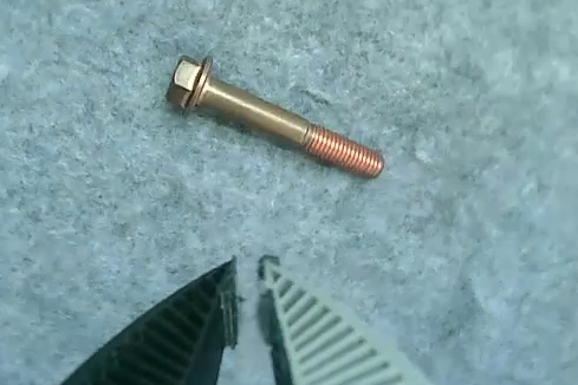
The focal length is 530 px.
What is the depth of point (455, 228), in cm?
19.4
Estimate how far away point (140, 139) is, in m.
0.180
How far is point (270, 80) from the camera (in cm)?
17.5
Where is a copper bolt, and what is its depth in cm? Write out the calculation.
Pixel: (192, 89)
Opposite edges: (173, 75), (363, 145)
Size in the image = √((363 - 173)² + (145 - 75)²) = 202 px
Physical size ≈ 6.7 cm
Depth = focal length × physical size / size in the image = 530 × 6.7 / 202 = 17.6 cm
